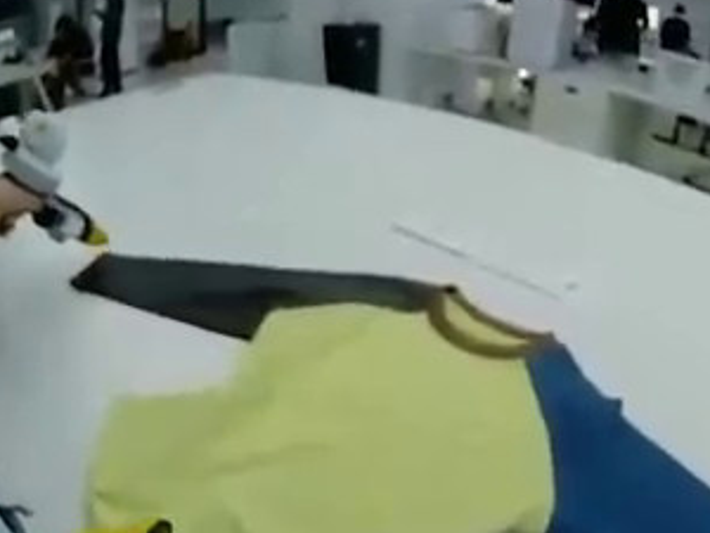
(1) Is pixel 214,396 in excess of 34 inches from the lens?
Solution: No.
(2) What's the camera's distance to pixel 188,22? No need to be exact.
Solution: Approximately 219 inches.
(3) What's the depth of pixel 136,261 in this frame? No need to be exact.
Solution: I'd estimate 25 inches.
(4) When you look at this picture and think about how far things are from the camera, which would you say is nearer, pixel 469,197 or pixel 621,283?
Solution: Looks like pixel 621,283.
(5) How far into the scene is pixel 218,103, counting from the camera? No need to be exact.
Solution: Roughly 57 inches.
